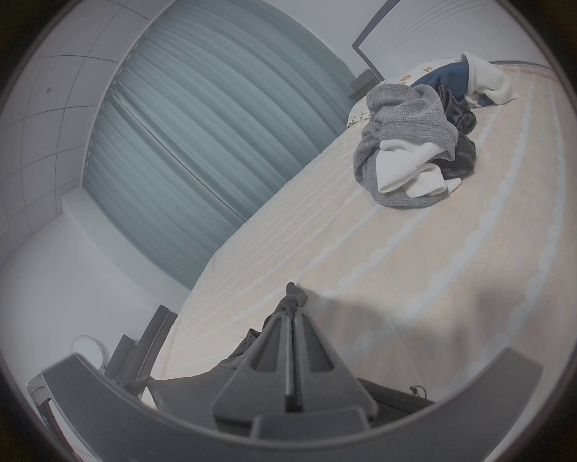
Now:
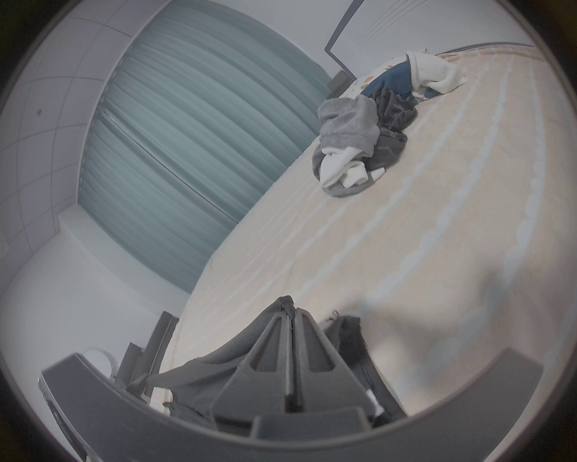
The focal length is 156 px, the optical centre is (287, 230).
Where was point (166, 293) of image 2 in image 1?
[165, 287]
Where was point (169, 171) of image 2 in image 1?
[178, 161]
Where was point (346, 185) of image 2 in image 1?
[412, 194]
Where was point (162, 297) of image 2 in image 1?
[160, 291]
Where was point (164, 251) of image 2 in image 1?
[166, 243]
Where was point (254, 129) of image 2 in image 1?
[271, 124]
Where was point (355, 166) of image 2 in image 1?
[430, 170]
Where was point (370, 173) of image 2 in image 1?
[445, 183]
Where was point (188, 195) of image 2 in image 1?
[196, 188]
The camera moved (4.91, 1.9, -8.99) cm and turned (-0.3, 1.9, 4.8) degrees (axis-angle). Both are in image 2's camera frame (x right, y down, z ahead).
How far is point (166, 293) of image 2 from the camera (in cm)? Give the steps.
Match in image 1: (165, 287)
Lens distortion: too large to triangulate
Depth by eye: about 188.5 cm
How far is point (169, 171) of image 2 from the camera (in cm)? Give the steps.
Match in image 1: (178, 161)
Lens distortion: too large to triangulate
Depth by eye: about 130.9 cm
